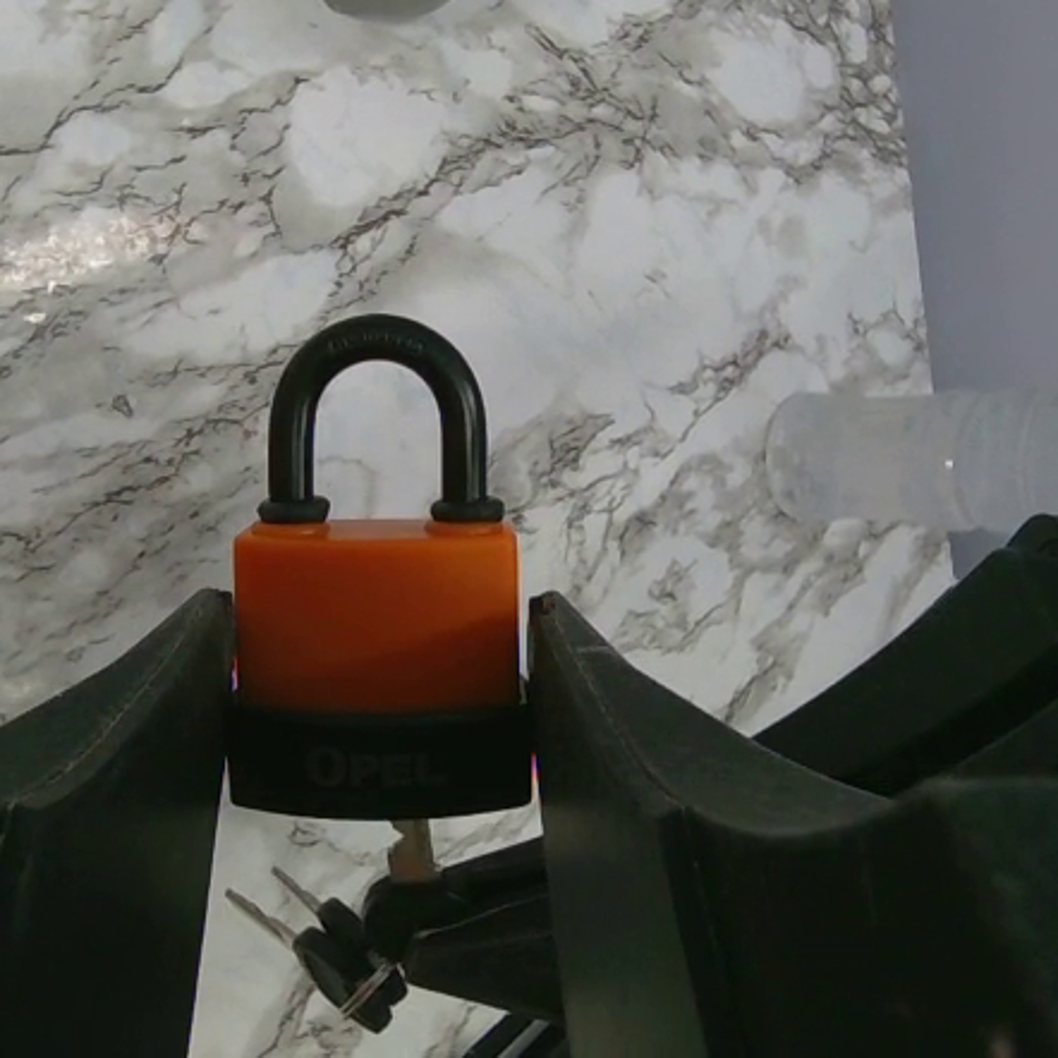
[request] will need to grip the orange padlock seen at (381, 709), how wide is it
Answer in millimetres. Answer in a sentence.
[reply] I'd estimate 40mm.
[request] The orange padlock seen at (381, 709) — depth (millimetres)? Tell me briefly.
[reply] 134mm from the camera.
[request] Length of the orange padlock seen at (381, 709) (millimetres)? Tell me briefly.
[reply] Somewhere around 72mm.
